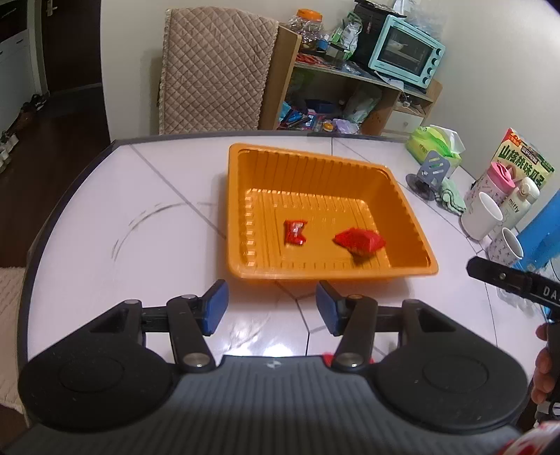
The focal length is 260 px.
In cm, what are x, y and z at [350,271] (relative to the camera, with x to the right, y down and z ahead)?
(8.1, 5.3, 26.5)

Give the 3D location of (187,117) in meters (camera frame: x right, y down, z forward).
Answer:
(-0.362, -0.434, 0.981)

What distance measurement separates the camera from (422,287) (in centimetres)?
36.0

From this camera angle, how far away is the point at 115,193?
1.125ft

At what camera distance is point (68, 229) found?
0.284 m

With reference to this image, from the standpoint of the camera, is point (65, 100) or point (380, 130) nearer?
point (380, 130)

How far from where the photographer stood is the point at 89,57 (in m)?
1.710

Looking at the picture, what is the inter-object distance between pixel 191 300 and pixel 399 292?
0.334 m

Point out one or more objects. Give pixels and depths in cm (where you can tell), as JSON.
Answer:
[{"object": "quilted chair", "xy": [213, 70], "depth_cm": 87.8}, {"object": "snack box", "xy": [521, 164]}, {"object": "grey phone stand", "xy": [432, 172], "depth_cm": 49.0}, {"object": "orange plastic tray", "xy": [315, 168], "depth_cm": 40.1}]

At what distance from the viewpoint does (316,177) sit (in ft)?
1.350

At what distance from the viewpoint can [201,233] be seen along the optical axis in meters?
0.337

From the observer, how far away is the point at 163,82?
832 millimetres

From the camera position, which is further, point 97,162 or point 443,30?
point 443,30

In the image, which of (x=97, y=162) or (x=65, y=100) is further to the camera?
(x=65, y=100)

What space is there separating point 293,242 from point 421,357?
0.295 m

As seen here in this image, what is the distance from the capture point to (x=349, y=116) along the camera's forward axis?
1.270 meters

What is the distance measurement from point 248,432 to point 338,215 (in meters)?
0.395

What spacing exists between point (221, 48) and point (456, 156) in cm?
88.4
